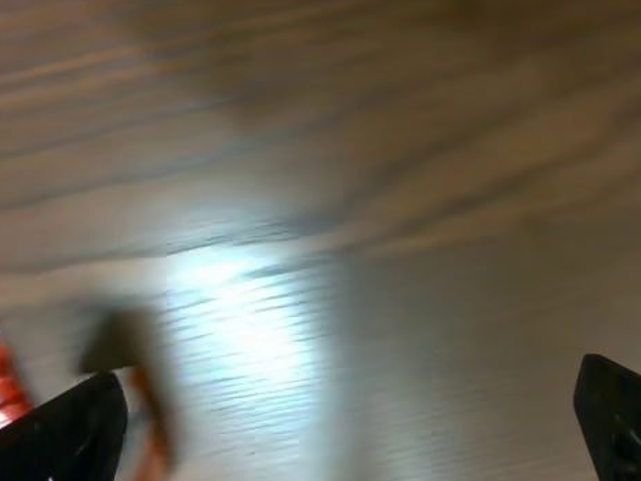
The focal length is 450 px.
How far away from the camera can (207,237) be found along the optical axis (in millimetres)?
167

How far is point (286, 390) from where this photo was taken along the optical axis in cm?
19.8

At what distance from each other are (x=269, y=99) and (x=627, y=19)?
12.1cm

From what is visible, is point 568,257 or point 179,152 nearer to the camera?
point 179,152

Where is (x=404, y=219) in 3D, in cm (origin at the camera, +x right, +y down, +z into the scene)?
(3.2, -0.8, 16.7)

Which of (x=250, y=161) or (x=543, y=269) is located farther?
(x=543, y=269)

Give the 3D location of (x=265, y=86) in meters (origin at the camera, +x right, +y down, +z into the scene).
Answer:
(-0.018, -0.051, 0.147)

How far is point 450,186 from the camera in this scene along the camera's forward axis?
163 mm

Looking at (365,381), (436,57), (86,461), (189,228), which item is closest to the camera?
(86,461)

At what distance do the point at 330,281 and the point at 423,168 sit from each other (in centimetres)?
5.6

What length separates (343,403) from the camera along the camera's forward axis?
202mm

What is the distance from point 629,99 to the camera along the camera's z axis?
0.498 ft

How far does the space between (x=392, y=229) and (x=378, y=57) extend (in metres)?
0.061

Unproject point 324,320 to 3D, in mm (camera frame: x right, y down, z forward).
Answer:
(2, 33, 184)

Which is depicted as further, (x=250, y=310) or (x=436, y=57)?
(x=250, y=310)

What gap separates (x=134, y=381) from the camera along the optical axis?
192 mm

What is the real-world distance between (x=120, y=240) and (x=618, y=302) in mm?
204

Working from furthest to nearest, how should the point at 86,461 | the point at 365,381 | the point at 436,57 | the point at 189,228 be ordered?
the point at 365,381
the point at 189,228
the point at 436,57
the point at 86,461

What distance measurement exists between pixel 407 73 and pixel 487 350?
0.402 ft

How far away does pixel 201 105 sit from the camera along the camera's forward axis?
5.86 inches

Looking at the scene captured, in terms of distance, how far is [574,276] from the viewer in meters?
0.180

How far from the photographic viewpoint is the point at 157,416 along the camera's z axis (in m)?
0.202

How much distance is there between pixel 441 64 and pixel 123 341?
0.160 meters
